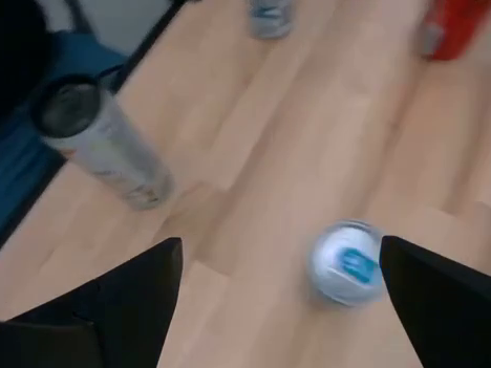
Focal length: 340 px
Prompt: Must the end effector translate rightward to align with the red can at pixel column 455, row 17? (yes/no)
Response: yes

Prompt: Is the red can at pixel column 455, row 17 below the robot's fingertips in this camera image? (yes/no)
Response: No.

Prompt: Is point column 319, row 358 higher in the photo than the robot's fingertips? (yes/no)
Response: No.

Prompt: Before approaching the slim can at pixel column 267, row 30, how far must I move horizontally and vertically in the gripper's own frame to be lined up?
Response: The sideways and vertical offset from the gripper's axis to the slim can at pixel column 267, row 30 is 0.6 cm to the right and 9.3 cm up.

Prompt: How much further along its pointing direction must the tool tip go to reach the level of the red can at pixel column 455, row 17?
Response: To be level with the red can at pixel column 455, row 17, the gripper must still advance 29.3 cm.

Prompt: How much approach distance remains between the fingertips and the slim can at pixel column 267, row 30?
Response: Measured along the approach axis, the fingertips are short of the slim can at pixel column 267, row 30 by 37.0 cm.

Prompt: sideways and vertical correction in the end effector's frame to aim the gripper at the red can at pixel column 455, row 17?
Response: The sideways and vertical offset from the gripper's axis to the red can at pixel column 455, row 17 is 19.9 cm to the right and 10.1 cm up.

